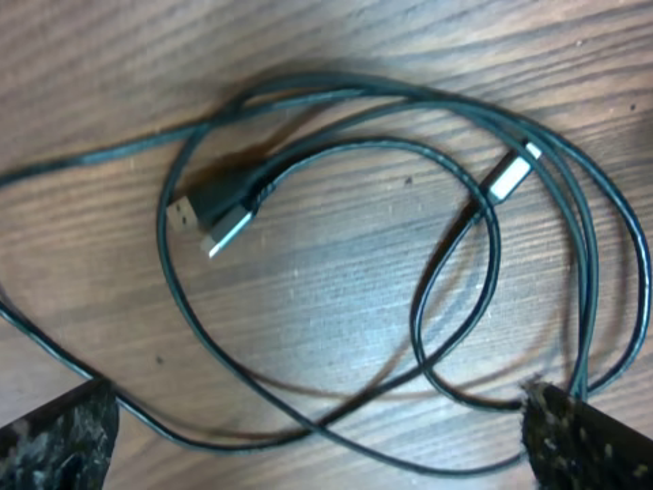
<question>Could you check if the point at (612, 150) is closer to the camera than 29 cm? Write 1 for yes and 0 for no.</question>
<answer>1</answer>
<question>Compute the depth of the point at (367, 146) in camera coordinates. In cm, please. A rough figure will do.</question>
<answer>18</answer>
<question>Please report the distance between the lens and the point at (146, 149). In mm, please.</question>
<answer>186</answer>
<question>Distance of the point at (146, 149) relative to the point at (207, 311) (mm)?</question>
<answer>83</answer>
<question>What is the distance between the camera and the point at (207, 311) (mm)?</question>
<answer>220</answer>
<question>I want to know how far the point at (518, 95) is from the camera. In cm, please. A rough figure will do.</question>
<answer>18</answer>
